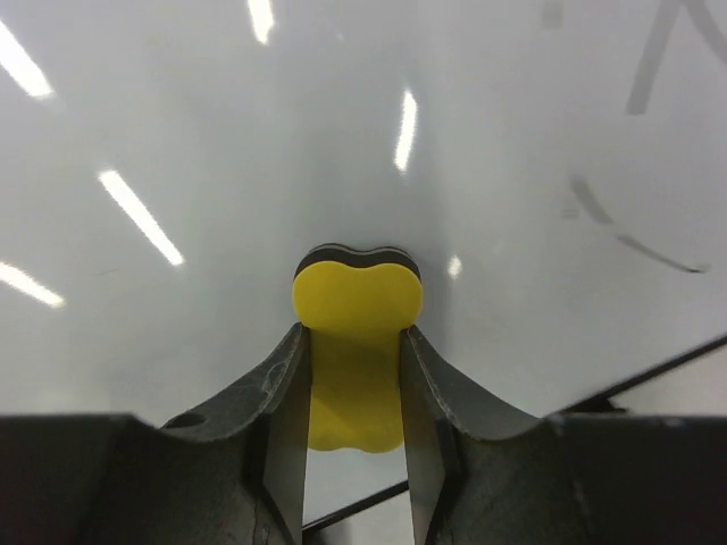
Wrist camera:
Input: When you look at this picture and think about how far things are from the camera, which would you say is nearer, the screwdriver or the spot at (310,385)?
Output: not in view
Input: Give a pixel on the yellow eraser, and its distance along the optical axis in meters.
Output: (357,312), 0.135 m
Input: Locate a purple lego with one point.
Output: not in view
